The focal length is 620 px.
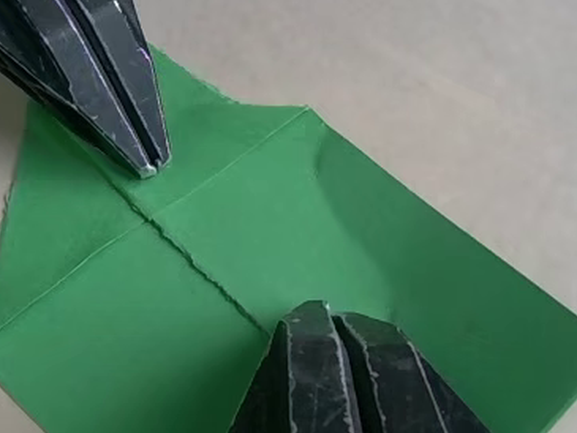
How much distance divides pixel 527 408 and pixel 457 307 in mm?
20

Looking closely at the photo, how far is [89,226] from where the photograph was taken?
11.7 cm

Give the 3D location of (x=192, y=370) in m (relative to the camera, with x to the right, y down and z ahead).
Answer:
(-0.016, 0.026, 0.102)

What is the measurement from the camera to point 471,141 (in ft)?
0.409

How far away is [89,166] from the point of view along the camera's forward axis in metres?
0.125

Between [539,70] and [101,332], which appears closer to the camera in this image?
[101,332]

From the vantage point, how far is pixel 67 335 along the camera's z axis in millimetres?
101

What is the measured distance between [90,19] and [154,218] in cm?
3.7

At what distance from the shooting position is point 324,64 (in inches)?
5.34

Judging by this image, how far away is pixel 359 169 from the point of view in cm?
12.3

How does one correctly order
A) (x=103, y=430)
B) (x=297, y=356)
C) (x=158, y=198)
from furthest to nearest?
(x=158, y=198)
(x=103, y=430)
(x=297, y=356)

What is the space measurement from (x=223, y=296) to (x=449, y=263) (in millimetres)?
41

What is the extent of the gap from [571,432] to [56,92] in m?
0.101

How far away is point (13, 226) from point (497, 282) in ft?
0.297

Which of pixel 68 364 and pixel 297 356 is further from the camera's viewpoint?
pixel 68 364

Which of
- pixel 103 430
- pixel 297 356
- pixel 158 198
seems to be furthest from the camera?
pixel 158 198

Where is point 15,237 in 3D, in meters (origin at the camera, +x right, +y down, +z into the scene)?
(-0.051, 0.004, 0.117)

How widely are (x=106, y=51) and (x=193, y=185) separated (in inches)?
1.14

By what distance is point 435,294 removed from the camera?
0.356ft

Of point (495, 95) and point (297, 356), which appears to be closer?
point (297, 356)

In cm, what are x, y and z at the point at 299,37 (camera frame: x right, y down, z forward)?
(0.2, -3.9, 14.0)

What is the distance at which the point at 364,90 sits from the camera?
132mm

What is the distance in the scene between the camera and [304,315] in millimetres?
90
